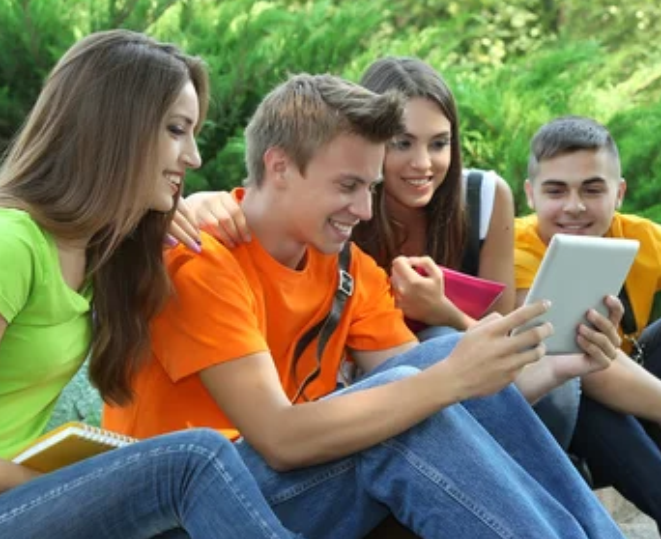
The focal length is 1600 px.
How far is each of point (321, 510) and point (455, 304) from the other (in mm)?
1020

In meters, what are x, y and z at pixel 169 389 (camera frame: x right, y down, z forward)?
(-0.35, 0.26, 3.44)

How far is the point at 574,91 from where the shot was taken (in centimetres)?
939

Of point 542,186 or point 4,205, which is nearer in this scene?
point 4,205

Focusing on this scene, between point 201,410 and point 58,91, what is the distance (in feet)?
2.57

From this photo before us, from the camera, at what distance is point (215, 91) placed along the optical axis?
23.4 ft

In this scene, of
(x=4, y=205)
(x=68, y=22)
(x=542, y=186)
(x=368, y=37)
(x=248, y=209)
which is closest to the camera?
(x=4, y=205)

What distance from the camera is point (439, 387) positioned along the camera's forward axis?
9.91ft

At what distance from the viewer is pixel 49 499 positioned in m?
2.82

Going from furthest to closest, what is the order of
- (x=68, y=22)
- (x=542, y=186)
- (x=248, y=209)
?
1. (x=68, y=22)
2. (x=542, y=186)
3. (x=248, y=209)

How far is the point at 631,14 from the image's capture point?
19.3 metres

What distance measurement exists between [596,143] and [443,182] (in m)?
0.43

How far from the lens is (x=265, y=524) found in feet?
9.21

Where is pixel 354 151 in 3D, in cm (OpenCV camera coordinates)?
(5, -25, 345)

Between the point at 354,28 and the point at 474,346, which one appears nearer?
the point at 474,346

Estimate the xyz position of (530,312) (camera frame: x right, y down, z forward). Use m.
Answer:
(0.40, 0.09, 3.21)

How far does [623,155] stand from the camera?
8915mm

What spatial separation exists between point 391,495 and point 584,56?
7.25 m

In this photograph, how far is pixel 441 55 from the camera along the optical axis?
8931 millimetres

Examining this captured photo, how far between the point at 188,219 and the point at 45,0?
3987mm

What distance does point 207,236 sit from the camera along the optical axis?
344cm

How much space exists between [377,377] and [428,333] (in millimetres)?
821

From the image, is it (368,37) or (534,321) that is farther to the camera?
(368,37)
